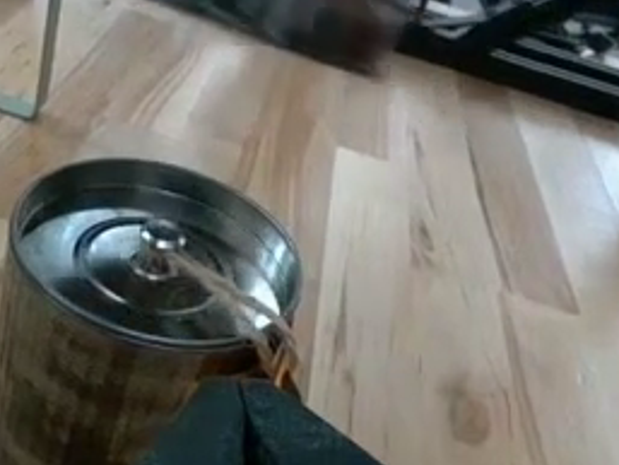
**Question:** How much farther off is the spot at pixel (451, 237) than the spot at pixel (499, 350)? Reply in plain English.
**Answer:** The spot at pixel (451, 237) is 3.0 inches farther back.

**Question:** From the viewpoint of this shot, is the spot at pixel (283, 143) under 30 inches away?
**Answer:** yes

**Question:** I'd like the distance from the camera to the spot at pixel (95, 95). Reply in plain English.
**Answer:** Roughly 17.7 inches.

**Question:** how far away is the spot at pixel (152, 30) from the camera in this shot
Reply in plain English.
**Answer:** Around 22.3 inches.

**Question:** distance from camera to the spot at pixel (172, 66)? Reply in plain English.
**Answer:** It's about 20.6 inches away.

